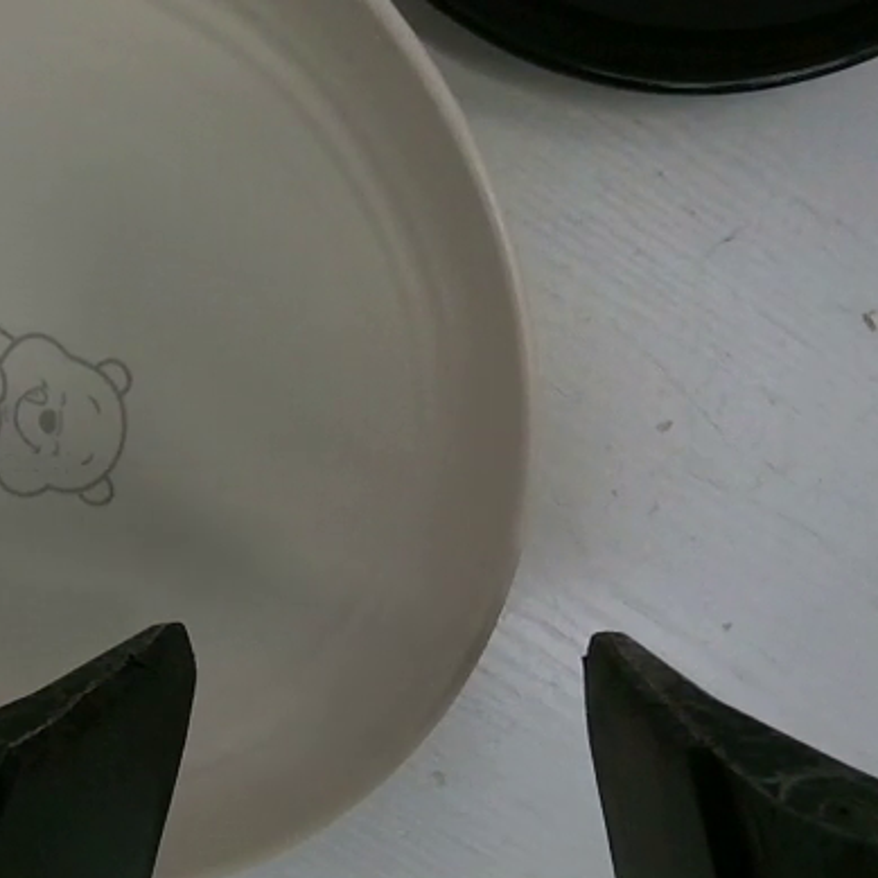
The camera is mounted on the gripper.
The axial distance from the jaws to the smaller-looking black plate located at 696,46 is 7.5 centimetres.
The side-to-side move that centers the gripper on the smaller-looking black plate located at 696,46 is 5.1 centimetres to the right.
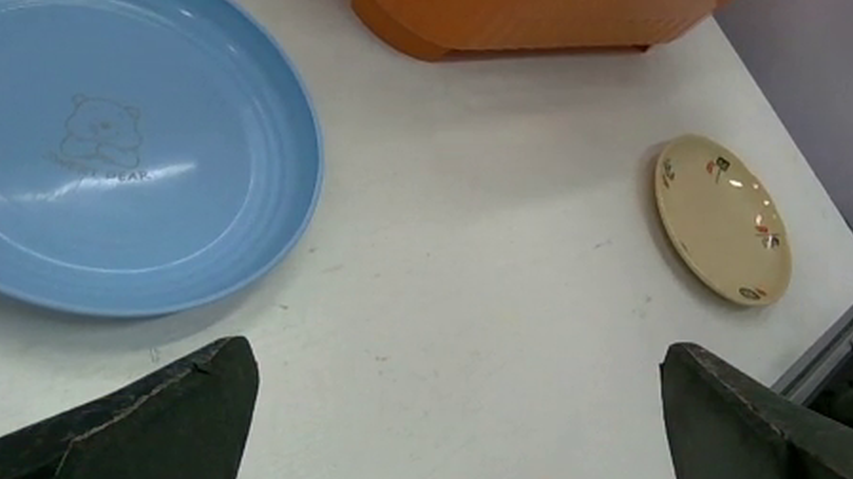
The axial distance from the jaws to the light blue plate located at 105,143 is 18.8 centimetres.
The side-to-side move that centers the gripper on the light blue plate located at 105,143 is 17.5 centimetres to the left.
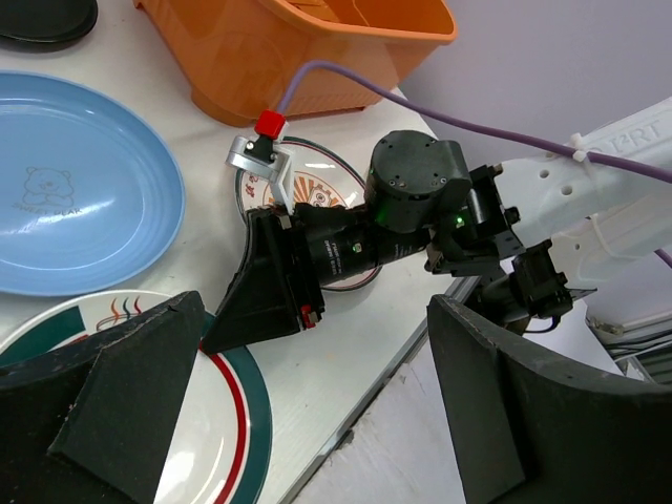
The axial distance from the jaws to the light blue plate located at 91,186 is 18.4 centimetres.
The side-to-side move that centers the gripper on the smaller-looking black plate located at 36,21 is 26.5 centimetres to the left.
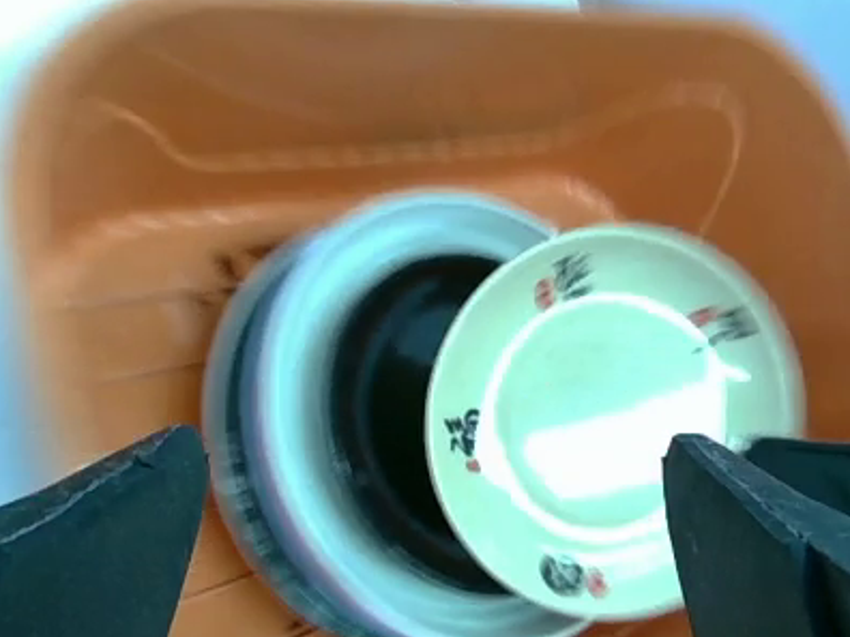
The axial distance from the jaws to the cream plate located at 621,337 is 14.3 centimetres.
The side-to-side move that centers the gripper on the cream plate located at 621,337 is 7.0 centimetres to the right.
